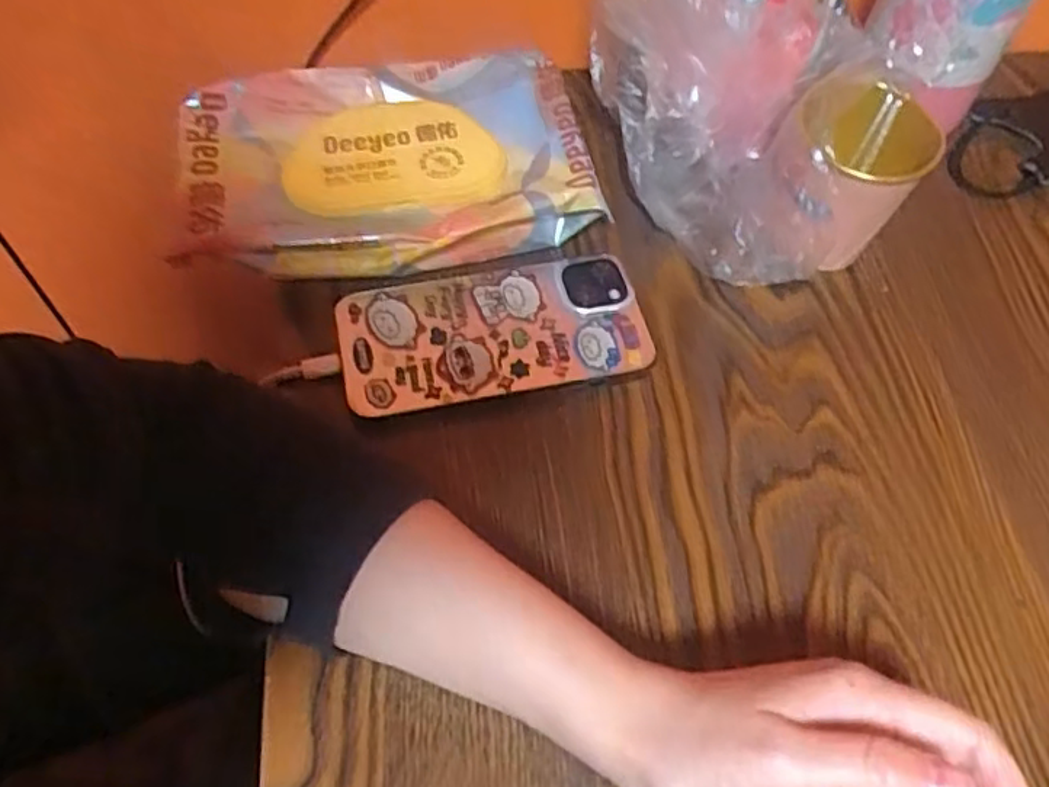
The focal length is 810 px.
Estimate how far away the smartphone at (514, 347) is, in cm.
39.9
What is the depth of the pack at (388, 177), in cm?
43.0
